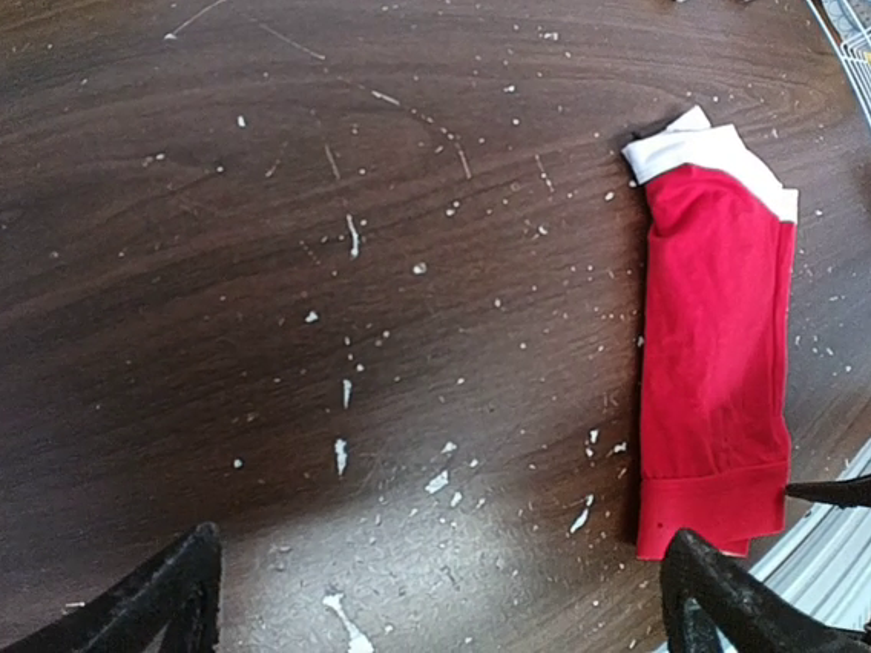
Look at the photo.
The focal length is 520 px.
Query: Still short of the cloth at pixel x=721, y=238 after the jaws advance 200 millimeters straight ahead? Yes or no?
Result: No
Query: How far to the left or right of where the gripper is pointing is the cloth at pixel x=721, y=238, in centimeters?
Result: Right by 13.1 centimeters
